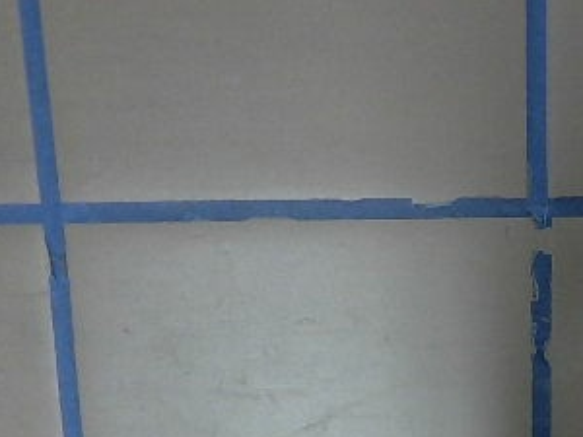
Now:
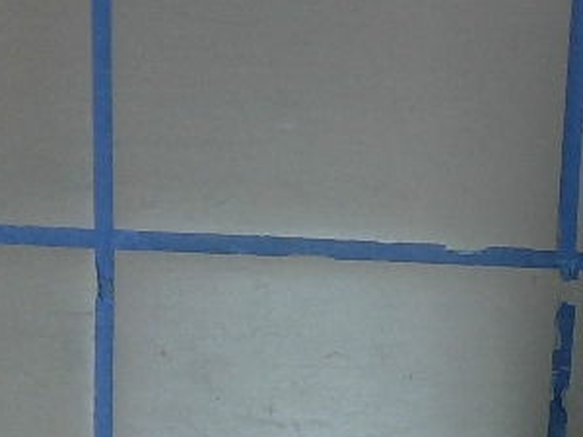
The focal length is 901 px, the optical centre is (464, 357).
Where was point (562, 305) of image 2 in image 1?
[537, 255]
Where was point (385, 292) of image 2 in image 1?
[353, 252]
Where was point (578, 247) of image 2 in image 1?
[549, 193]
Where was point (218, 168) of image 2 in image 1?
[167, 132]
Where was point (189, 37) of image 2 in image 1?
out of view
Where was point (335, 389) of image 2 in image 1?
[308, 356]
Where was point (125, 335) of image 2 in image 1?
[85, 314]
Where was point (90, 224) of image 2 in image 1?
[35, 198]
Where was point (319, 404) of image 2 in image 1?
[293, 373]
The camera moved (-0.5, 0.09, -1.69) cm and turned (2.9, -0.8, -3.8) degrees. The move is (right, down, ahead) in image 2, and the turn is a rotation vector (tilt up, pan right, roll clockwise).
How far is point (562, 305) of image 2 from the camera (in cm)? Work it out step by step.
In image 1: (537, 255)
Lens distortion: small
With the camera's turn undone = (537, 255) rotated by (-2.9, 0.8, 3.8) degrees = (554, 306)
Disparity in x = 554 - 562 = -8 px, too small to triangulate
Depth by eye ≈ 46.6 cm
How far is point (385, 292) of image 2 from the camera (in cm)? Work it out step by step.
In image 1: (353, 252)
Lens distortion: small
With the camera's turn undone = (353, 252) rotated by (-2.9, 0.8, 3.8) degrees = (372, 291)
Disparity in x = 372 - 385 = -13 px
Pixels from centre = 372 - 464 = -92 px
Depth = (focal length · move right - pixels from centre · move ahead) / disparity = (901 · (-0.5) - (-92) · (-1.69)) / (-13) = (-450.5 - 155.48) / (-13) = -605.98 / (-13) = 46.6 cm
